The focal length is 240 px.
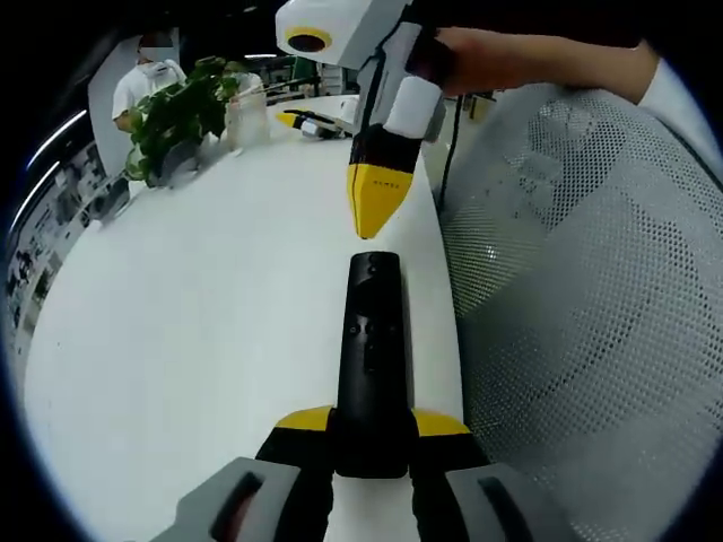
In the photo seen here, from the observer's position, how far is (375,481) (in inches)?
3.83

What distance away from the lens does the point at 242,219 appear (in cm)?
23.5

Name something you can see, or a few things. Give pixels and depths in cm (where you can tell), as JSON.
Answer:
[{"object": "grey mesh chair", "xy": [588, 305]}, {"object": "long black remote control", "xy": [373, 350], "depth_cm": 13.0}, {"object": "person", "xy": [147, 72]}, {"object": "white table", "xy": [203, 305], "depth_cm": 16.4}, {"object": "potted plant", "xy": [175, 119]}, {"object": "clear jar", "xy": [246, 113]}]

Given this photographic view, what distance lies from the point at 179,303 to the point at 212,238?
86 millimetres

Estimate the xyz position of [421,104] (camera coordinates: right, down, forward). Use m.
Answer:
(0.021, -0.083, 0.082)

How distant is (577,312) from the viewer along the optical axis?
83 mm

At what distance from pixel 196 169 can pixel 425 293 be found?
21.15 inches

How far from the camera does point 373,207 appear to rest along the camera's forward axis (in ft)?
0.40

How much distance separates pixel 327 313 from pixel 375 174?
0.10 meters

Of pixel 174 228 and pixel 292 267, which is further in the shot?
pixel 174 228

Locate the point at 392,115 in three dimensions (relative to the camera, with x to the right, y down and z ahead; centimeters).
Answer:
(0.8, -7.8, 8.7)

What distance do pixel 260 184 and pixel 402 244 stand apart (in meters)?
0.23

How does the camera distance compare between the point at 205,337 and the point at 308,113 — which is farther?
the point at 308,113

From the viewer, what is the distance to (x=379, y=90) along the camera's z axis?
0.09 meters

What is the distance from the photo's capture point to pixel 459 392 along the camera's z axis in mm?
126

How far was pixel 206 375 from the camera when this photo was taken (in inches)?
5.05

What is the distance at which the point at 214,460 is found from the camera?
0.09 metres

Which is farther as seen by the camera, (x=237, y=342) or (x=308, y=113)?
(x=308, y=113)
